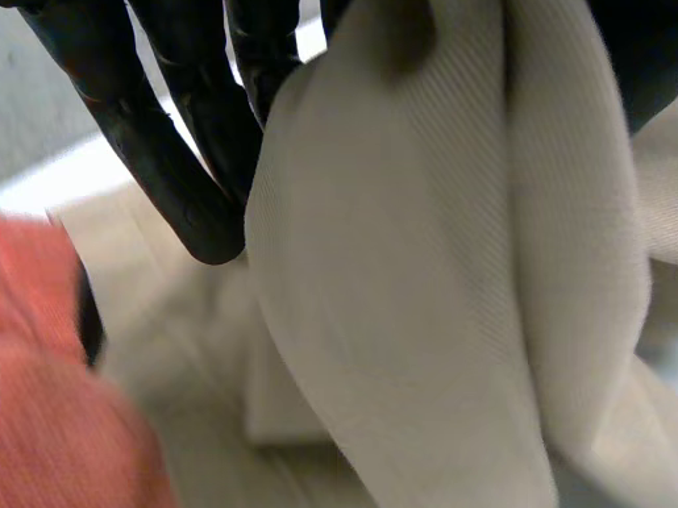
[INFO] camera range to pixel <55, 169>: 54.7 centimeters
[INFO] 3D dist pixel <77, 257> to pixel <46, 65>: 36.6 centimeters
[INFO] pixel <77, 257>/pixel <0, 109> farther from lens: pixel <0, 109>
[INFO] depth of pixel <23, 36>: 50.9 centimeters
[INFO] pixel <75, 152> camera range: 56.9 centimeters
